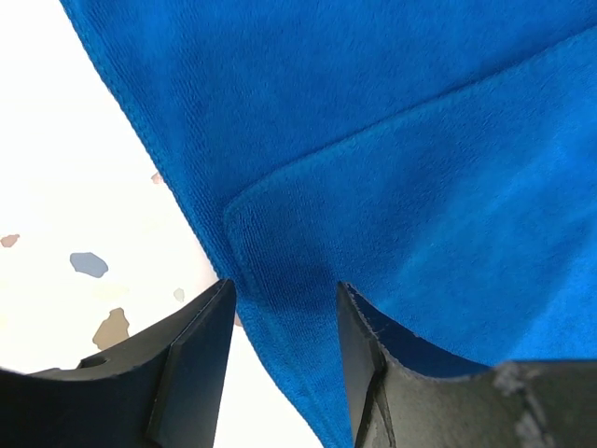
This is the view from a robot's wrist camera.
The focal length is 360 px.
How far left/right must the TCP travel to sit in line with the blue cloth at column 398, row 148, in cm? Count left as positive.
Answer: -4.8
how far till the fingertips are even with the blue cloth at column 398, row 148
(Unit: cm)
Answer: 4.5
